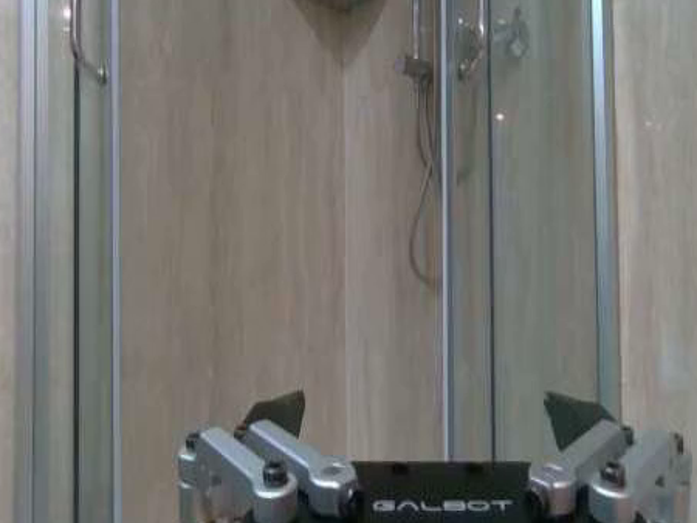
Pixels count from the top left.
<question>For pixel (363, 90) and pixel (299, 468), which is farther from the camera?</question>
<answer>pixel (363, 90)</answer>
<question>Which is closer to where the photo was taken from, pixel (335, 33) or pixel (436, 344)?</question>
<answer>pixel (436, 344)</answer>
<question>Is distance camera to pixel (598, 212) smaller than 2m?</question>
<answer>Yep.</answer>
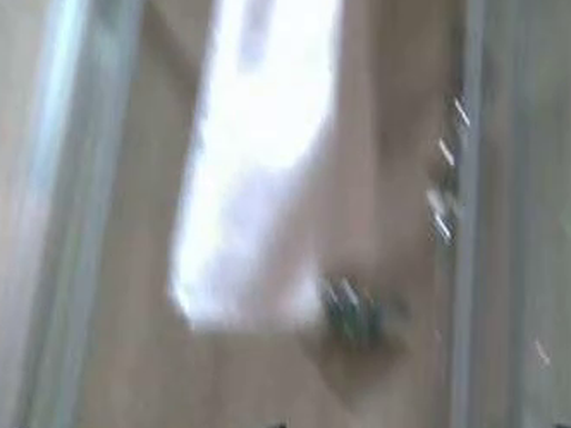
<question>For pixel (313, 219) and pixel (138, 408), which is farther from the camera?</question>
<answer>pixel (138, 408)</answer>
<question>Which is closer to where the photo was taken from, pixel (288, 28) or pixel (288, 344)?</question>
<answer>pixel (288, 28)</answer>
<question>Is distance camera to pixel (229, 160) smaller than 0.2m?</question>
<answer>Nope.</answer>
